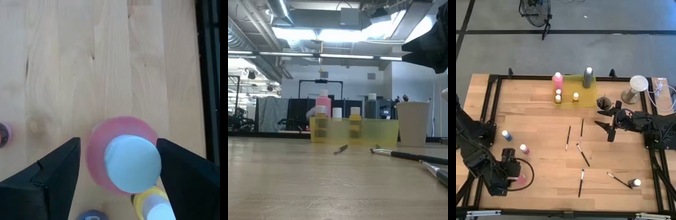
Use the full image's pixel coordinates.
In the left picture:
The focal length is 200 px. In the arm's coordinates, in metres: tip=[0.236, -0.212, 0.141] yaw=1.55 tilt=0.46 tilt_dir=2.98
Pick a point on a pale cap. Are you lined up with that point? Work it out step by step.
Pale cap: at (125, 155)
Spot straight below the gripper: (118, 146)
Error right in the image ~ 0.002 m
Error up in the image ~ -0.004 m
Image right, in the arm's axes = (cos(yaw), sin(yaw)) = (cos(1.55), sin(1.55)) = (0.021, 1.000)
Image up, in the arm's axes = (-sin(yaw), cos(yaw)) = (-1.000, 0.021)
Move = error right * image right + error up * image up = 0.002 * (0.021, 1.000) + (-0.004) * (-1.000, 0.021) = (0.004, 0.002) m
Goal = tip + move = (0.236, -0.212) + (0.004, 0.002) = (0.240, -0.210) m
Length of the move = sqrt(0.004**2 + 0.002**2) = 0.004 m
Lined up (within 0.02 m)? 0.004 < 0.02, so yes
